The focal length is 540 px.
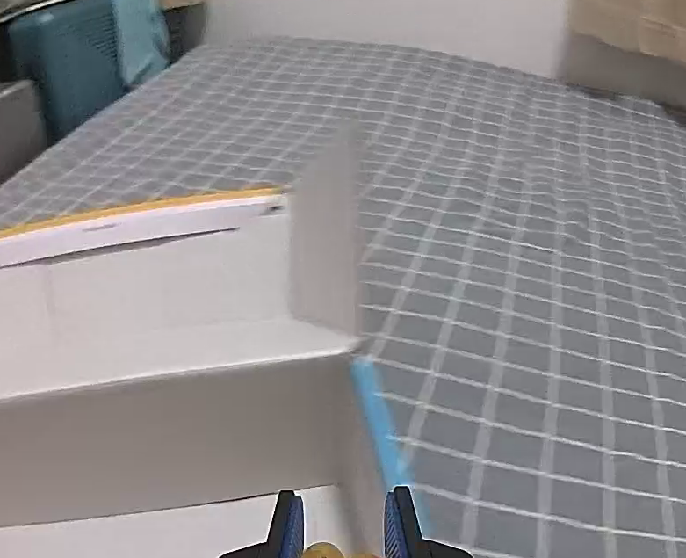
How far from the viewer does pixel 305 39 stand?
115.6 cm

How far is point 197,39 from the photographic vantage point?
1251mm

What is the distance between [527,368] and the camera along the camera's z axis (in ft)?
1.426

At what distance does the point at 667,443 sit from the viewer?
36.7 centimetres

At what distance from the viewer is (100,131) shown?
859mm

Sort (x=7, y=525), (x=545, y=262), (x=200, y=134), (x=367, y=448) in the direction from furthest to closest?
(x=200, y=134) → (x=545, y=262) → (x=7, y=525) → (x=367, y=448)

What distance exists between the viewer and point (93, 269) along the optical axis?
442 mm

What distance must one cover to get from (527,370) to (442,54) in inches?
34.61

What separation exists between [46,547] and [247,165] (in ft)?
1.902

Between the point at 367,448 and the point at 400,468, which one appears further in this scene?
the point at 367,448

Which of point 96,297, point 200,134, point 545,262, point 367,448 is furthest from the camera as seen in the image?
point 200,134

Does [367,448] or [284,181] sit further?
[284,181]

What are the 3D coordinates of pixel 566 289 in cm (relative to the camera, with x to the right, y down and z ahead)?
(23.6, 0.5, 54.1)

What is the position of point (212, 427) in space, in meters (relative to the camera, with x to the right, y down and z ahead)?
(-0.068, 0.075, 0.266)

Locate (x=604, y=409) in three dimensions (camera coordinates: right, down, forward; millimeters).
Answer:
(216, 99, 398)

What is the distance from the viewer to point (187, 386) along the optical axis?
0.808ft

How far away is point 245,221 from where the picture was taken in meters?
0.473

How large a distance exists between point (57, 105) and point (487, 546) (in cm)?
99.6

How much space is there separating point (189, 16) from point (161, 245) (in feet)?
3.334

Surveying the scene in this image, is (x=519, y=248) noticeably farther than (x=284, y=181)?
No

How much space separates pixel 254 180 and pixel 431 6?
2.160 ft

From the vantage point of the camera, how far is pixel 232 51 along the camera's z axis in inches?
44.25

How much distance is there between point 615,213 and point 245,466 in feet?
2.115
